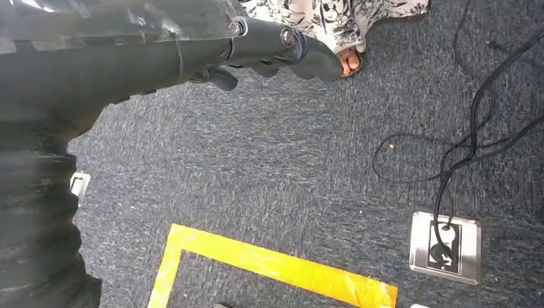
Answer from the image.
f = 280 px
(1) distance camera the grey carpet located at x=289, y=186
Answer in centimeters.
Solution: 65.9 centimeters
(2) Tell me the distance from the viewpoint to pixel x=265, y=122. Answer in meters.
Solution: 0.739 meters
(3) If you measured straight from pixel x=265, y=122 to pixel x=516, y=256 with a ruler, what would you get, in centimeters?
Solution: 58.0 centimeters
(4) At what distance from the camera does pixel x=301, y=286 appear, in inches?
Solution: 23.0 inches
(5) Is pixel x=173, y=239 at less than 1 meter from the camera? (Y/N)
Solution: Y
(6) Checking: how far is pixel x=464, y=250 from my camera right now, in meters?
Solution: 0.487 meters
